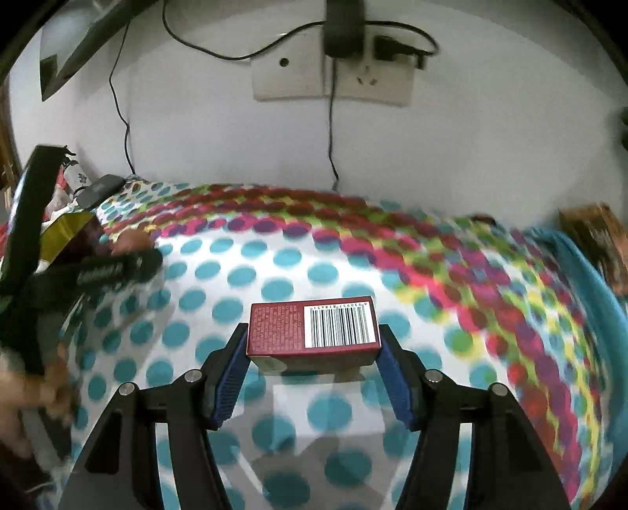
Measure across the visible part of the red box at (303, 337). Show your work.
Real size ≈ 5.9 cm
Edges: (247, 341), (378, 332)
Size in the image = √((378 - 247)² + (341 - 332)²) = 131 px
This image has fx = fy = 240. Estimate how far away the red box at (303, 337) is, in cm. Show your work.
Distance from the camera = focal length · real size / size in the image = 240 · 5.9 / 131 = 10.8 cm
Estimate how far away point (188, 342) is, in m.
0.148
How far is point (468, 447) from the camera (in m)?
0.089
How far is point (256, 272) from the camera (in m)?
0.194
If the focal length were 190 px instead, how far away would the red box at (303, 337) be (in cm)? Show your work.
Distance from the camera = focal length · real size / size in the image = 190 · 5.9 / 131 = 8.6 cm
